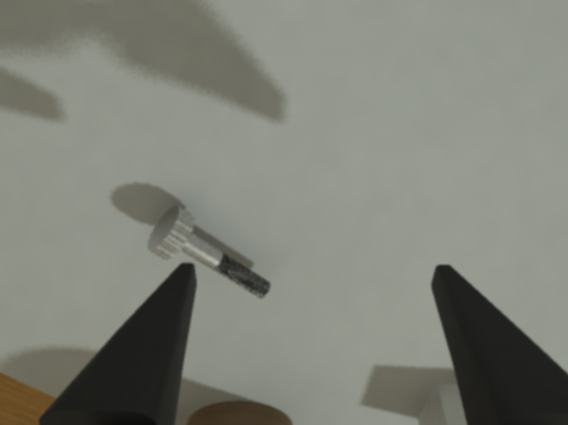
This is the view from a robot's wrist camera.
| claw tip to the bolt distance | 5.8 cm |
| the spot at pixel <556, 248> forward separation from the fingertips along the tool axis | 5.0 cm |
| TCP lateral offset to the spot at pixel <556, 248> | 10.3 cm to the right |
